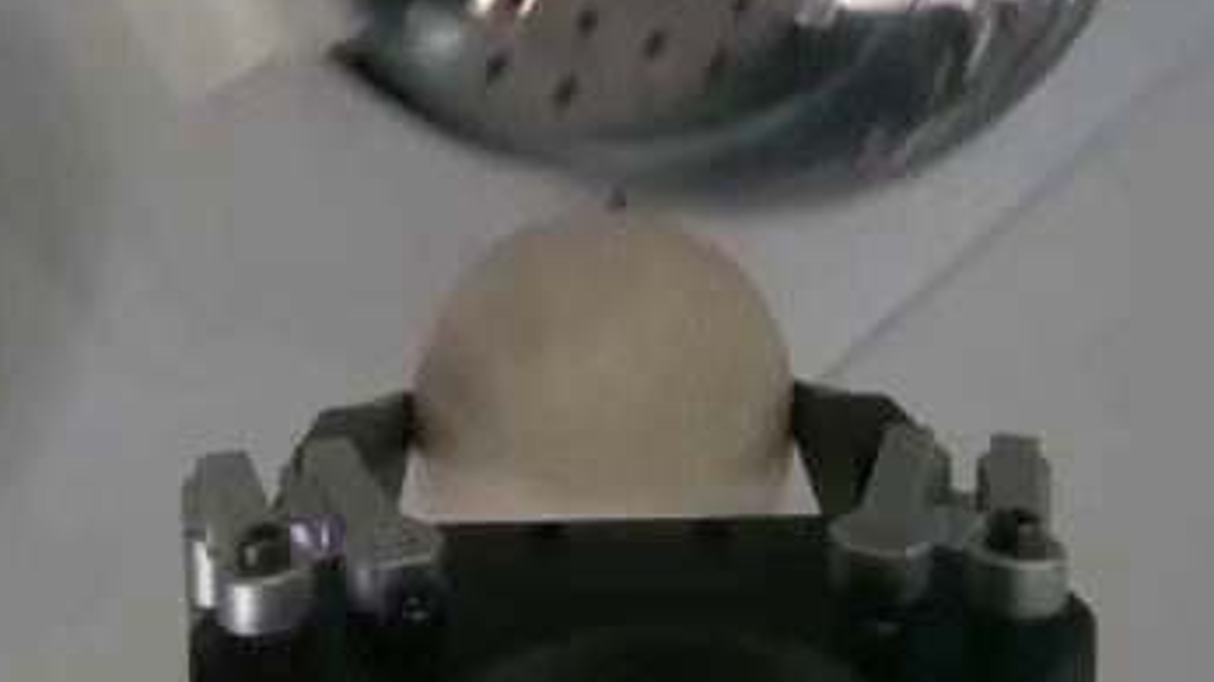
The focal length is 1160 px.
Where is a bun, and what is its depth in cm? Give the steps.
Pixel: (603, 354)
Endpoints: (421, 363), (788, 363)
Span in the image = 788 - 421 = 367 px
Physical span ≈ 7.6 cm
Depth = focal length × physical span / span in the image = 1160 × 7.6 / 367 = 24.0 cm
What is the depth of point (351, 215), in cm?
47.0
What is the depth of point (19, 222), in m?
0.412
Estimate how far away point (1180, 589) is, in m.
0.618
